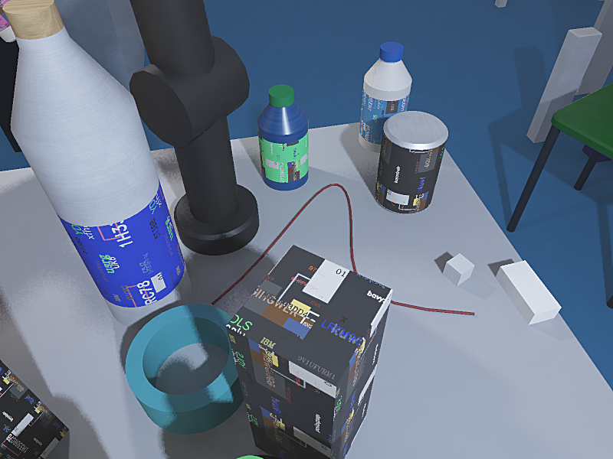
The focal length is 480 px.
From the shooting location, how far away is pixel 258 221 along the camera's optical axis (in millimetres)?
581

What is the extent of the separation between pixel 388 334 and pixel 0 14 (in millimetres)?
553

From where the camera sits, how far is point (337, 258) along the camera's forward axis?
1.827 feet

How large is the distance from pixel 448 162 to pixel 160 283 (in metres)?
0.432

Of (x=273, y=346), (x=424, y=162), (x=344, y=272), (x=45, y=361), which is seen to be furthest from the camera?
(x=424, y=162)

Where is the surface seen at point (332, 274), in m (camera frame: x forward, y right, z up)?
(0.293, 0.016, -0.028)

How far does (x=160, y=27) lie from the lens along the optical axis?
1.261 feet

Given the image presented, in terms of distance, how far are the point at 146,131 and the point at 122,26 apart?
43.8cm

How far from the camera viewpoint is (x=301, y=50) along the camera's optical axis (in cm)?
256.8

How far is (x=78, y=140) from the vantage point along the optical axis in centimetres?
32.5

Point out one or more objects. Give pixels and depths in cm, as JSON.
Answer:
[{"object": "bottle", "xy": [95, 167], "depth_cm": 34.2}, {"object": "can", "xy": [410, 161], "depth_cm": 53.9}, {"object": "block", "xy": [458, 269], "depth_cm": 51.7}]

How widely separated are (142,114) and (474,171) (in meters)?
1.639

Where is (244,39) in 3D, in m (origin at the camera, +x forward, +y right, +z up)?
(2.659, -0.345, 1.065)

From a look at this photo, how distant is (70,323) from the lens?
499mm

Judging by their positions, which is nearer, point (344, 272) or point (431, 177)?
point (344, 272)

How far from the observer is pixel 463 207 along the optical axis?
0.613 m

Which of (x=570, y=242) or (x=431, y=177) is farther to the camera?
(x=570, y=242)

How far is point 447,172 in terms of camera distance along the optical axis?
0.661 m
